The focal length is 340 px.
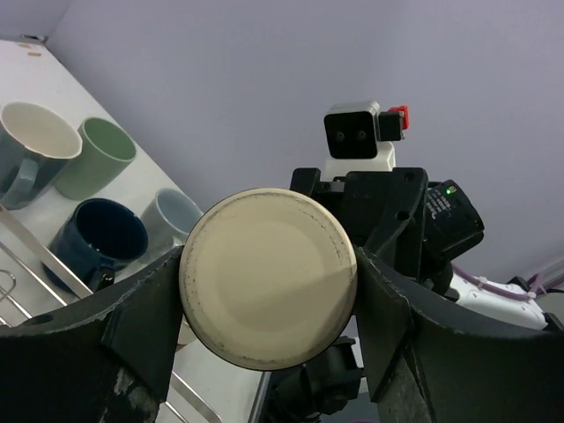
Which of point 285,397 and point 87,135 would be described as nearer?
point 87,135

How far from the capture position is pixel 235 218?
121mm

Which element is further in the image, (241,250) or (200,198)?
(200,198)

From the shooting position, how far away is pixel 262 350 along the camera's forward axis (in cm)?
11.7

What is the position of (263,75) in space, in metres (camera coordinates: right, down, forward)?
(-0.048, -0.271, 0.667)

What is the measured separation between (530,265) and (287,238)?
78.2 cm

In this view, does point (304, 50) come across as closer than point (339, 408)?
No

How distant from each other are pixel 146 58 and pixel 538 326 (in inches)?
31.42

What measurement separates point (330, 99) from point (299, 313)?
23.91 inches

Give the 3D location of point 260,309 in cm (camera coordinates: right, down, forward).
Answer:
(-0.9, 3.3, 11.8)

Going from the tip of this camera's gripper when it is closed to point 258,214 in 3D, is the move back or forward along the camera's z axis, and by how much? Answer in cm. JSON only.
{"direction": "back", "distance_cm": 2.7}

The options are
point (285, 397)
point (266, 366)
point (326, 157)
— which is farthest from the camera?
point (326, 157)

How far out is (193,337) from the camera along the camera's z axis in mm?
419

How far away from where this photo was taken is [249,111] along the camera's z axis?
69.4 cm

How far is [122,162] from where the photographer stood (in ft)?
1.491

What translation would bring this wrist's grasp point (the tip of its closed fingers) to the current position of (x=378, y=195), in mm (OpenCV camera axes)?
(74, -38, 102)

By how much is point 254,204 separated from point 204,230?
19mm

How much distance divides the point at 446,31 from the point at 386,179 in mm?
496

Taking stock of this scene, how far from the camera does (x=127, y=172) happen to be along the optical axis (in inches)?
24.15

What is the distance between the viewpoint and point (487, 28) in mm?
581

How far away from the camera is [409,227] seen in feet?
0.748

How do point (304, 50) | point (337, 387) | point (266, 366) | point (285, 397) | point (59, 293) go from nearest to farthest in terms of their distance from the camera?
point (266, 366) < point (59, 293) < point (337, 387) < point (285, 397) < point (304, 50)

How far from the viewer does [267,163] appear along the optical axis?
72.5cm

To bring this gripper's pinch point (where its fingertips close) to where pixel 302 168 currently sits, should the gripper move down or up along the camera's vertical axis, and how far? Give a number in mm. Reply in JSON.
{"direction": "up", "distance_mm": 61}

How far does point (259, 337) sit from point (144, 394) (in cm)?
3.8

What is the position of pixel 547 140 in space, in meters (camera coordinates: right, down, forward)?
(0.478, -0.135, 0.623)

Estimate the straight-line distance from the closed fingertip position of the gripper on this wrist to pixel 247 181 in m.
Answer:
0.609
